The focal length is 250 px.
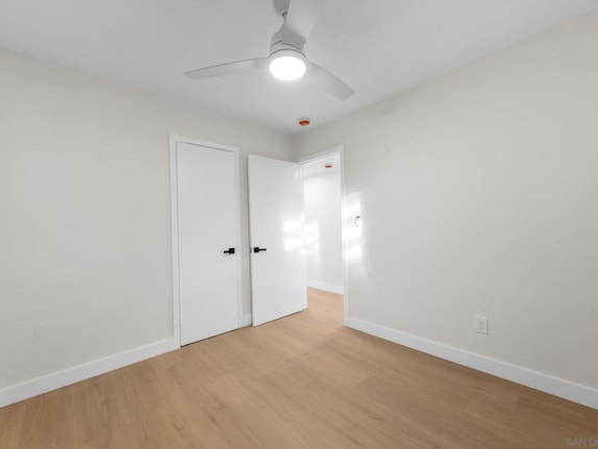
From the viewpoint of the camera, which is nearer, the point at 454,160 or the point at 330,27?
the point at 330,27

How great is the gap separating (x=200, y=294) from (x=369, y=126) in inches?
98.9

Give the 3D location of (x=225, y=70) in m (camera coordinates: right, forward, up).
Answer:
(-0.42, 1.48, 0.88)

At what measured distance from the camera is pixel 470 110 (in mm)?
1981

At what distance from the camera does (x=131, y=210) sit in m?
2.34

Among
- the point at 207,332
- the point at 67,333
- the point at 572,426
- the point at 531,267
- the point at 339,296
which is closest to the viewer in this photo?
the point at 572,426

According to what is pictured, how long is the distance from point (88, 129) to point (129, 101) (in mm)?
432

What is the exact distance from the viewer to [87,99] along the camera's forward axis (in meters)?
2.15

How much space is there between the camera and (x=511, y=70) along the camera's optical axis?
1.78 metres

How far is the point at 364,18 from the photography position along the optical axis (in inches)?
59.9

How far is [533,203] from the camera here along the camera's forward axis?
1.71 metres

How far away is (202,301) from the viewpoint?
2710 mm

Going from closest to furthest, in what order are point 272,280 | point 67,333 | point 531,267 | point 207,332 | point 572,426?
point 572,426, point 531,267, point 67,333, point 207,332, point 272,280

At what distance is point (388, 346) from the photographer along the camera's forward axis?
242 cm

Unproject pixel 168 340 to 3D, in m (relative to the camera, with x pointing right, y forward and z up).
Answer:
(-1.24, 2.49, -1.11)

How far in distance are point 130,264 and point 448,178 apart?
287cm

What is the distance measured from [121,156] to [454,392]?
127 inches

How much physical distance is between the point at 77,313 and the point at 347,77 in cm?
291

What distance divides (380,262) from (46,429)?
2710mm

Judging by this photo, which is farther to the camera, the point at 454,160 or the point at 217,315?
the point at 217,315

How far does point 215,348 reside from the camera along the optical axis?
251 cm

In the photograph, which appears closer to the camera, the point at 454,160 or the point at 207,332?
the point at 454,160

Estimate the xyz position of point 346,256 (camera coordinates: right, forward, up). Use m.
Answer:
(0.56, 2.93, -0.37)
